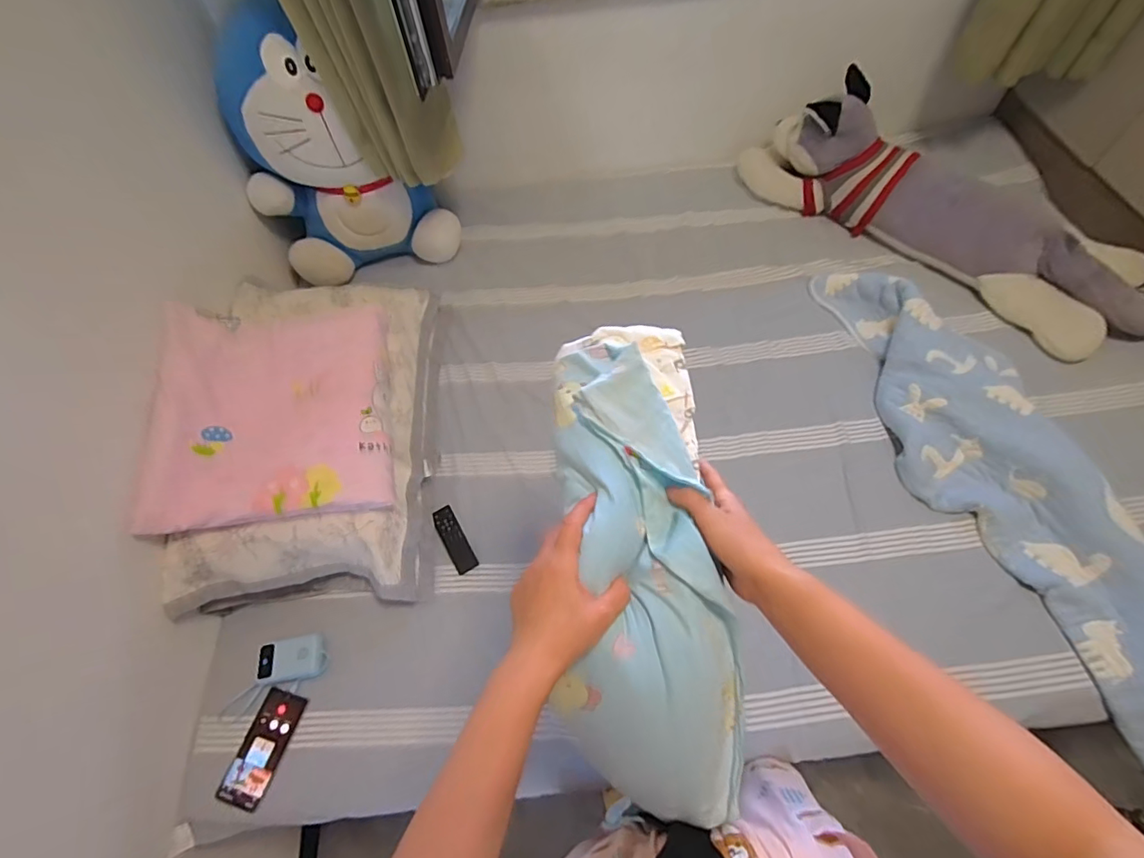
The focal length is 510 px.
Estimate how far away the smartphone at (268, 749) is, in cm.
85.2
